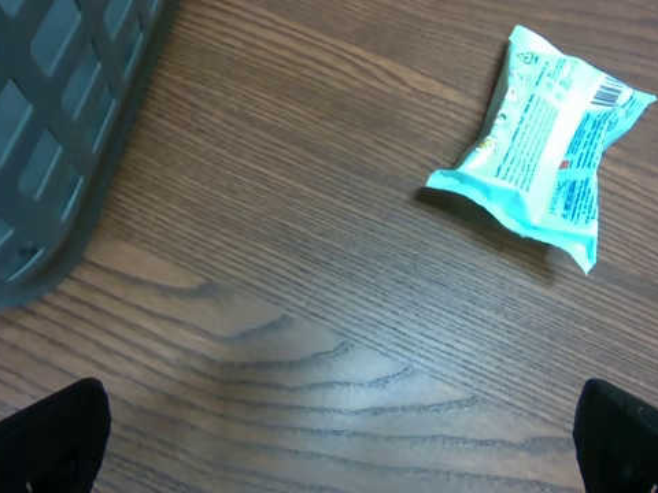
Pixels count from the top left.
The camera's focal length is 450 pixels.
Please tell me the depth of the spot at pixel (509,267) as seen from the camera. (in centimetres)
Depth: 22.3 centimetres.
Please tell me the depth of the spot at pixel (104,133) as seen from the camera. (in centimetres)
Depth: 18.0 centimetres.
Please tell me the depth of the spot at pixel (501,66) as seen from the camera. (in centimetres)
Depth: 26.7 centimetres.
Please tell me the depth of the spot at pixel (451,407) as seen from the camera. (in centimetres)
Depth: 19.8 centimetres.
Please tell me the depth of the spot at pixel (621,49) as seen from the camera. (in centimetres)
Depth: 28.1 centimetres.
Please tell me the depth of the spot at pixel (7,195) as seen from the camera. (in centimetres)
Depth: 12.8 centimetres.
